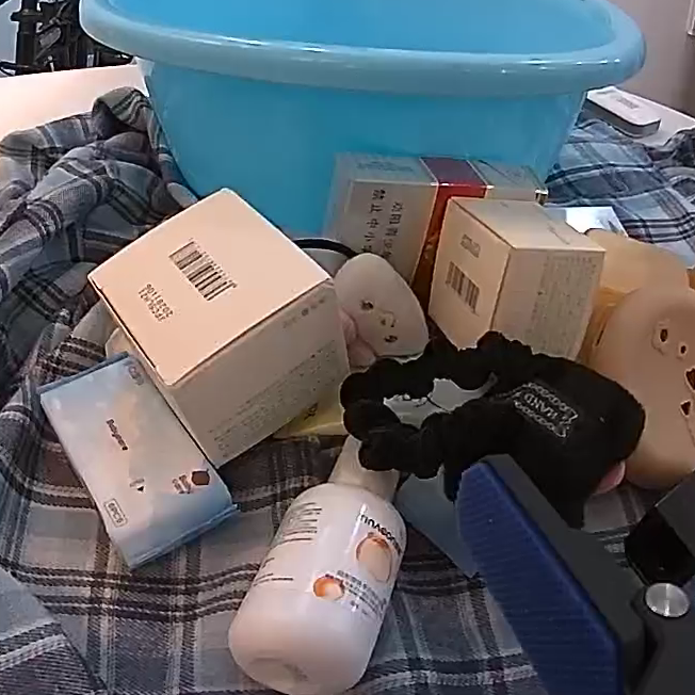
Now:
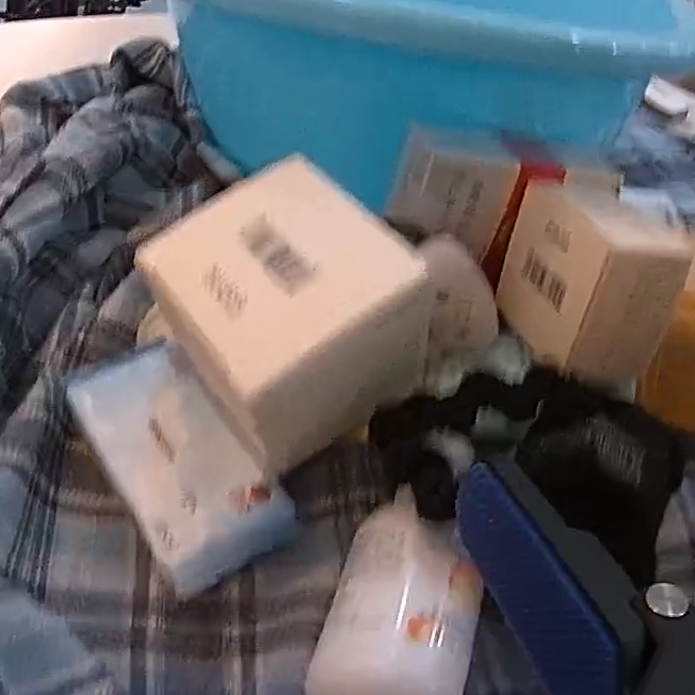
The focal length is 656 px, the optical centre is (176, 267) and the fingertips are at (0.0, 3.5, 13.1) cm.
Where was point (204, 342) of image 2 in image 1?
[137, 348]
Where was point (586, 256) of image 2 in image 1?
[492, 260]
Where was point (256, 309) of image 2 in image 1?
[180, 317]
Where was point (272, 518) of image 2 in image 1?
[211, 500]
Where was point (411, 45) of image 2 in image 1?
[339, 85]
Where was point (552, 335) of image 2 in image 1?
[469, 333]
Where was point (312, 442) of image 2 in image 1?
[246, 434]
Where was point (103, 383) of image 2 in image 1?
[71, 390]
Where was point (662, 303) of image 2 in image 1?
[574, 301]
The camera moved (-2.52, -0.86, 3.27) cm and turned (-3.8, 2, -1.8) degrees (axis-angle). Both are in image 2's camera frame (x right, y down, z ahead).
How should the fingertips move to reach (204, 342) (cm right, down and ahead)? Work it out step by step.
In image 1: (137, 348)
Lens distortion: small
Corrected for the turn = (137, 348) rotated by (3.8, -2, 1.8) degrees = (112, 303)
Shift in x = 112 − 204 = -92 px
Pixels from centre = 112 − 176 = -64 px
Depth = (focal length × move right − pixels from centre × move ahead) / shift = (656 × (-2.52) − (-64) × 3.27) / (-92) = (-1653.12 − (-209.28)) / (-92) = -1443.84 / (-92) = 15.7 cm
Right of the camera = (x − centre x) × depth / focal length = (204 − 176) × 15.7 / 656 = 0.7 cm
Down from the camera = (y − centre y) × depth / focal length = (342 − 267) × 15.7 / 656 = 1.8 cm
From the fingertips = (right, down, depth) − fingertips = (0.7, 1.8, 15.7) − (0.0, 3.5, 13.1) = (0.7, -1.7, 2.6) cm
Would closing now pinch that exact spot? no
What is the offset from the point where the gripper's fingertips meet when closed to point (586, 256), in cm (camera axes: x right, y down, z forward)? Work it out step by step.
In image 1: (492, 260)
Lens distortion: too large to triangulate
Estimated depth ≈ 16.7 cm
Right of the camera ≈ 12.2 cm
Down from the camera ≈ -0.3 cm
From the fingertips = (right, down, depth) − fingertips = (12.2, -0.3, 16.7) − (0.0, 3.5, 13.1) = (12.2, -3.8, 3.6) cm
Would closing now pinch that exact spot? no
